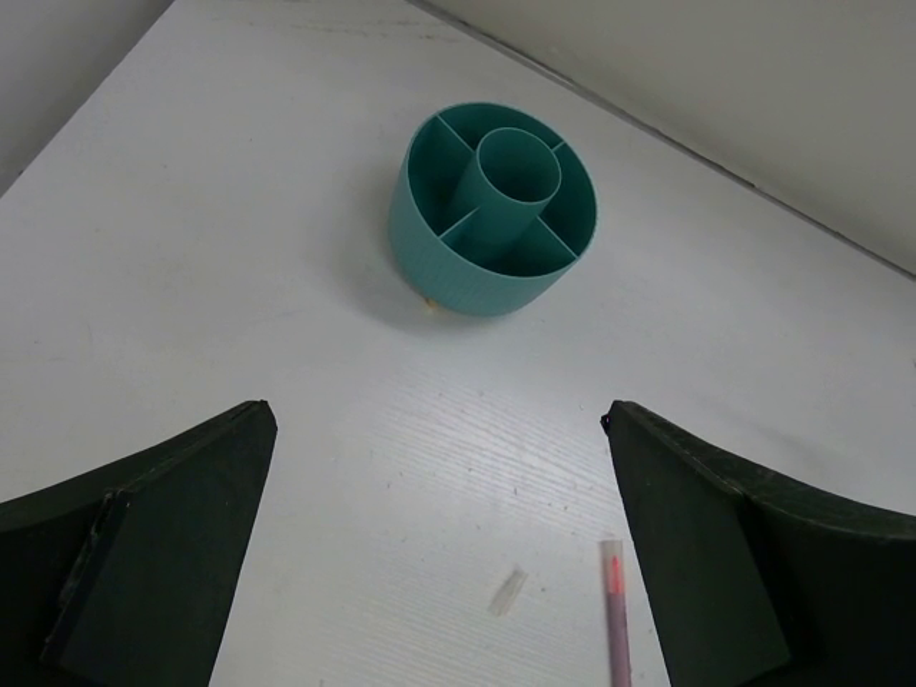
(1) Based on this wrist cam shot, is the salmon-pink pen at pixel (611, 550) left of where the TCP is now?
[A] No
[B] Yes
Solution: A
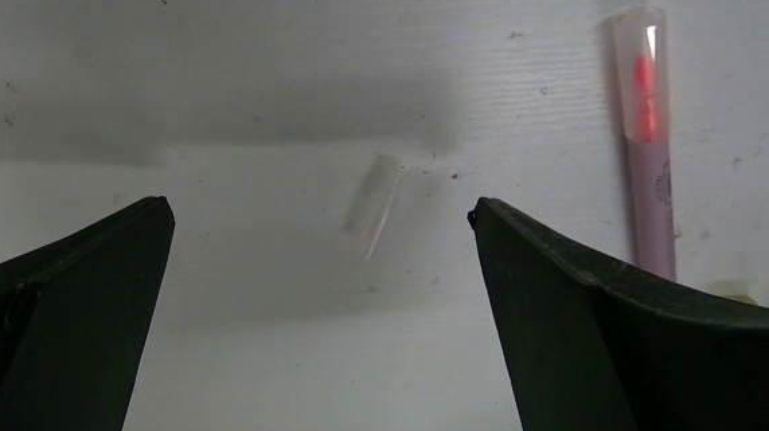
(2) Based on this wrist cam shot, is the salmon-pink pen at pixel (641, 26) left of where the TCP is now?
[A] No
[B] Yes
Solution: A
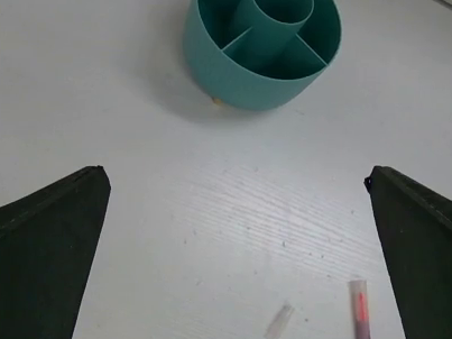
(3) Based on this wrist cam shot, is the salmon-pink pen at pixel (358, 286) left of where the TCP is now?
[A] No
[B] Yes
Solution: A
